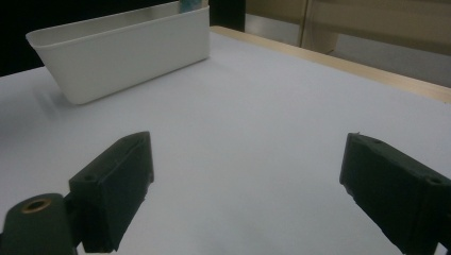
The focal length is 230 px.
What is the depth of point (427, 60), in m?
1.921
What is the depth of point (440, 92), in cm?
36.7
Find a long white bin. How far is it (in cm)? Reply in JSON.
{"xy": [103, 53], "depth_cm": 33.4}
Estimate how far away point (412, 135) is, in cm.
26.6
